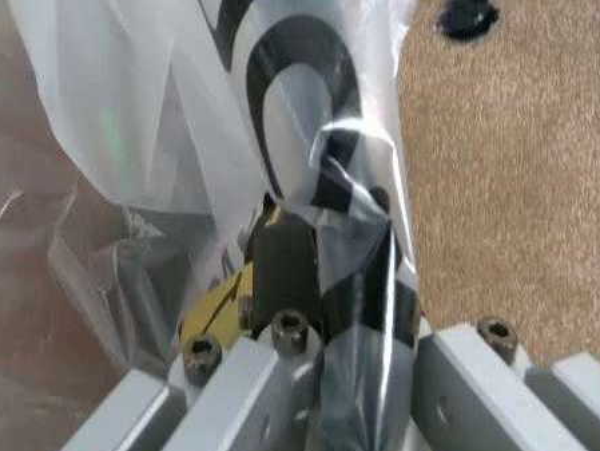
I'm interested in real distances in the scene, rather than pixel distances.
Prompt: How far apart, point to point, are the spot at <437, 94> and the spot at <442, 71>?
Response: roughly 0.8 in

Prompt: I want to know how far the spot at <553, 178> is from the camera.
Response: roughly 15.8 in

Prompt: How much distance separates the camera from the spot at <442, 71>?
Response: roughly 17.6 in

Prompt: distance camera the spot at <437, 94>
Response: roughly 17.4 in

